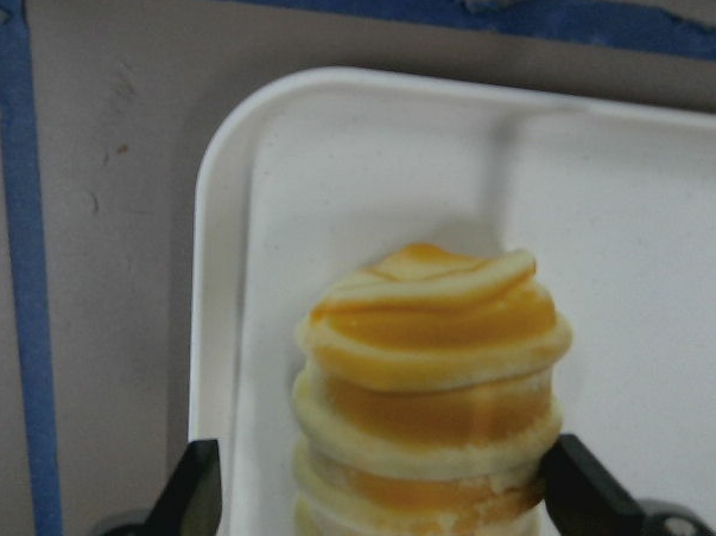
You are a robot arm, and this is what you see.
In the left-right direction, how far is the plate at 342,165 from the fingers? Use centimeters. Left by 1 cm.
